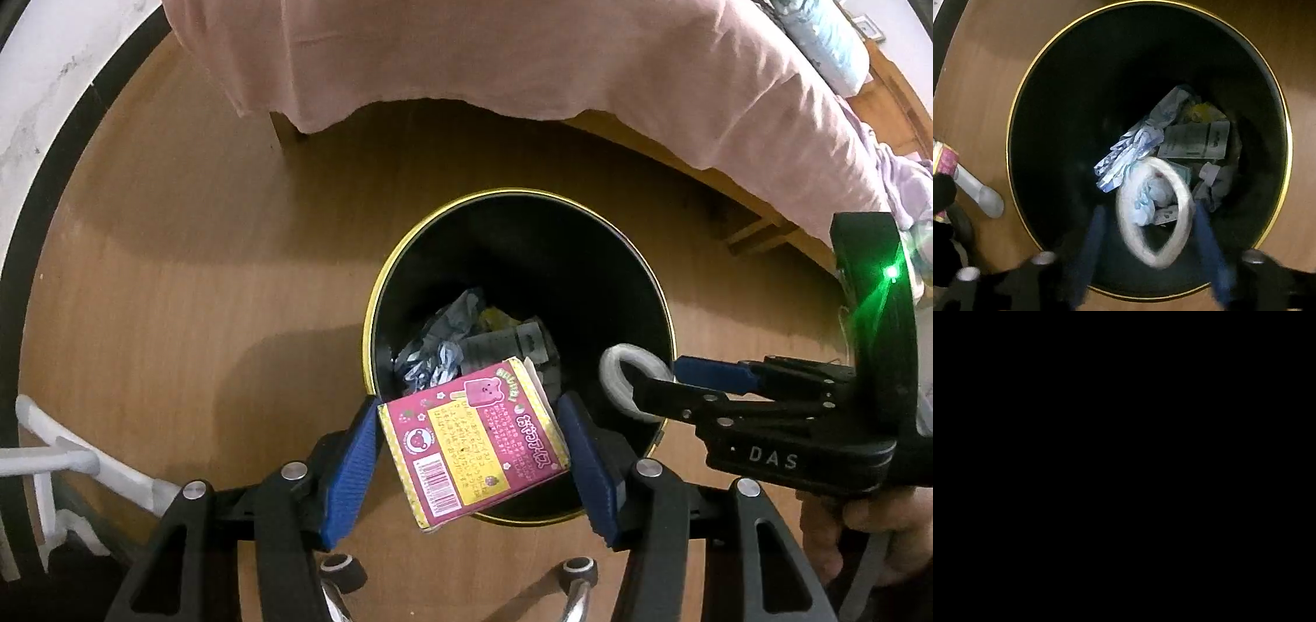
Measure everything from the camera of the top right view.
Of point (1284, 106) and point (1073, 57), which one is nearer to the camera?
point (1284, 106)

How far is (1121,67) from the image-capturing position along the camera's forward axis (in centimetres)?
28.8

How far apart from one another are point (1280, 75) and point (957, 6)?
101.0cm

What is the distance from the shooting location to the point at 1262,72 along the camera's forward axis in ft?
0.507

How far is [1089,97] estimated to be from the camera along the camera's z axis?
0.993ft

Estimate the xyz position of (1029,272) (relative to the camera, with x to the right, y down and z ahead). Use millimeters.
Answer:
(-30, 36, 71)

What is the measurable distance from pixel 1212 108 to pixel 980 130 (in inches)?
22.14

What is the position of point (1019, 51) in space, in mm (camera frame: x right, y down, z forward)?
(-258, -243, 558)

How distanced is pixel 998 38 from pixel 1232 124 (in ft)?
2.059

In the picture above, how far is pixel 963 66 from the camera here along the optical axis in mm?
665

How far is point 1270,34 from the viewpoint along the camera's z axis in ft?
1.125

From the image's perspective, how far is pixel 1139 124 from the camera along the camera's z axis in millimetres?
374

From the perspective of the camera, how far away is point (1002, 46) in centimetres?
58.7

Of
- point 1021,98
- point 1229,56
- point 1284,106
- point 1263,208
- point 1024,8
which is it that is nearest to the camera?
point 1284,106

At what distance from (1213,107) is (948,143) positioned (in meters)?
0.748

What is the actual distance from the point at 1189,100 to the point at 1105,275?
258 millimetres

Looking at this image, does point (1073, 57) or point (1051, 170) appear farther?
point (1051, 170)

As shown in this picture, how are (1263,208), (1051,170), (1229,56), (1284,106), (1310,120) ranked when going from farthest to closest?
(1310,120)
(1051,170)
(1229,56)
(1263,208)
(1284,106)

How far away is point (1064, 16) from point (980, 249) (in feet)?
2.046

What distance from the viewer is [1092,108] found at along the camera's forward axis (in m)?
0.321

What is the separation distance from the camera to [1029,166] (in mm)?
247

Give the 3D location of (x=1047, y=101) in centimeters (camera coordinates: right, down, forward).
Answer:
(-7.9, -5.4, 25.5)

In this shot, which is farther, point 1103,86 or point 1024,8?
point 1024,8
